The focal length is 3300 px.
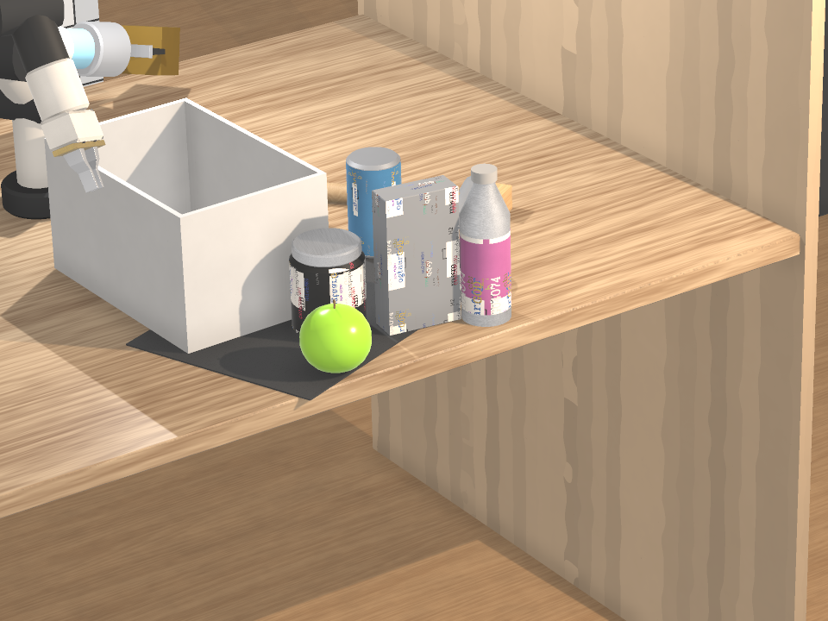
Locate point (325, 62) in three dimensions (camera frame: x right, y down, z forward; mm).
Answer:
(-123, -345, 4590)

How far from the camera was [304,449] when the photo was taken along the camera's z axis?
5.08 m

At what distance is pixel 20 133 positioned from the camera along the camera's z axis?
13.461 feet

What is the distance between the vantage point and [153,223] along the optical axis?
3753 mm

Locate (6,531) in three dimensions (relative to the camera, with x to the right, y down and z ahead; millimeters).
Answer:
(-602, 327, 4870)

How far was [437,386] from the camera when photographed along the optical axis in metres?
4.86

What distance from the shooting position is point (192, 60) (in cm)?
460.9

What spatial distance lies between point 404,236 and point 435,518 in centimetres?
118.5

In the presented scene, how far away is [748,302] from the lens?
13.642 feet

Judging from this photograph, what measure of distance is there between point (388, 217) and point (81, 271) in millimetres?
422

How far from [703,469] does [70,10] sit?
5.021 feet

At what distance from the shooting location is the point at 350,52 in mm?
4624

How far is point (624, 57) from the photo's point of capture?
4241 millimetres

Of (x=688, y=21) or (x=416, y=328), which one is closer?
(x=416, y=328)

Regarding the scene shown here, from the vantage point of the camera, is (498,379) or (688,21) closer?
(688,21)

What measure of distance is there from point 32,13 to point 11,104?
0.73 metres

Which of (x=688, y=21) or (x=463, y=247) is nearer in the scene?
(x=463, y=247)

